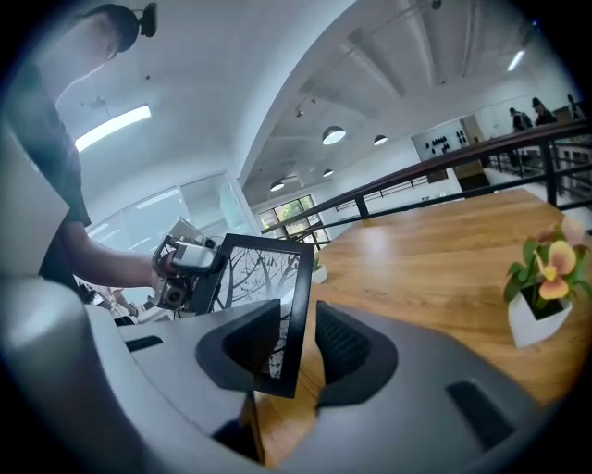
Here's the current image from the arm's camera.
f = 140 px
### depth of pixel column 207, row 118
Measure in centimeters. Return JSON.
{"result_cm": 167.0}

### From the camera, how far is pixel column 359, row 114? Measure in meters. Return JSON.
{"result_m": 3.332}

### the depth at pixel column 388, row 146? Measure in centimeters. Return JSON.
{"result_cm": 414.8}

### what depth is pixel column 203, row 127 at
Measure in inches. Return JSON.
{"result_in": 72.7}

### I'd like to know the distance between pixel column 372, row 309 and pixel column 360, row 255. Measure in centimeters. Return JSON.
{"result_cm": 26.2}

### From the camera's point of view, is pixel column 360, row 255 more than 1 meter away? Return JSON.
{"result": false}

